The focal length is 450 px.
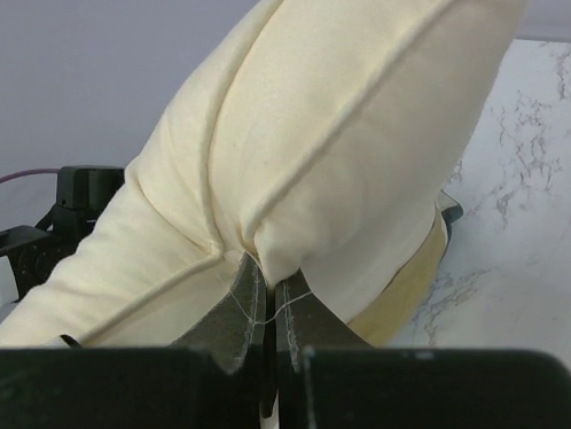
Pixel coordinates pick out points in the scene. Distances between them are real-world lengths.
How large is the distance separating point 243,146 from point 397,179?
0.156 ft

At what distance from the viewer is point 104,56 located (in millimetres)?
723

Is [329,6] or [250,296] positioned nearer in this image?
[250,296]

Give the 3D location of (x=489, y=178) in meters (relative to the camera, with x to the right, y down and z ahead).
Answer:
(0.252, -0.045, 0.556)

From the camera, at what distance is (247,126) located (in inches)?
4.92

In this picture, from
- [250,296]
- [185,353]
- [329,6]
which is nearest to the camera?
[185,353]

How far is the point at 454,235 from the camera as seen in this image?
0.535 meters

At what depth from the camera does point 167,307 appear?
0.139m

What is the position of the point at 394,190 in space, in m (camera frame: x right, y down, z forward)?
(0.034, -0.007, 0.138)

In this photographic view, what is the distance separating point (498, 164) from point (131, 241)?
1.724ft

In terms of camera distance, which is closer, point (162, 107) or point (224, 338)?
point (224, 338)

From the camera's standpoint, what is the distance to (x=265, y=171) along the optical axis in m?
0.120

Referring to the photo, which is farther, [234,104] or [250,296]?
[234,104]

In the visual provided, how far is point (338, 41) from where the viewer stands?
0.121 metres

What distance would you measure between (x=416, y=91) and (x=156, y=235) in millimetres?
93

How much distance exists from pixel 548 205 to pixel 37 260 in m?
0.546

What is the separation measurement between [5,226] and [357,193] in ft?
2.435

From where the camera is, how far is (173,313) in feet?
0.455

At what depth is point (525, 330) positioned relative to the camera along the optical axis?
448mm

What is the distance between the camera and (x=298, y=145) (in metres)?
0.117

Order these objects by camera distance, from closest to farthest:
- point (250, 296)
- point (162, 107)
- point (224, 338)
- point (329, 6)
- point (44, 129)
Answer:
1. point (224, 338)
2. point (250, 296)
3. point (329, 6)
4. point (44, 129)
5. point (162, 107)

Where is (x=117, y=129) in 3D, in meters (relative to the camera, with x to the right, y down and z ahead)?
(-0.296, -0.151, 0.781)

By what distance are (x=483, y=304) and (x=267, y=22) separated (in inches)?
17.15
